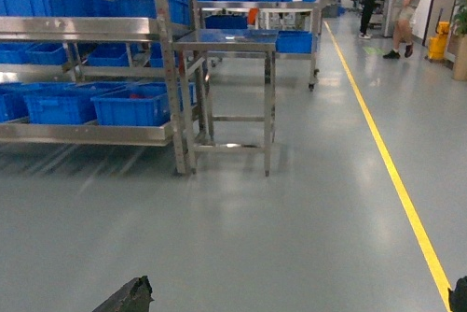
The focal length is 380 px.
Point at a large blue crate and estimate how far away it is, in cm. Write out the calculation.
Pixel: (140, 106)
Opposite edges: (97, 112), (168, 102)
Size in the image = √((168 - 97)² + (112 - 102)²) = 72 px
True size ≈ 39.0 cm
Distance = focal length × true size / size in the image = 380 × 39.0 / 72 = 205.8 cm
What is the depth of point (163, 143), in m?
2.100
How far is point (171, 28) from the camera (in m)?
1.929
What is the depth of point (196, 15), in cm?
244.2
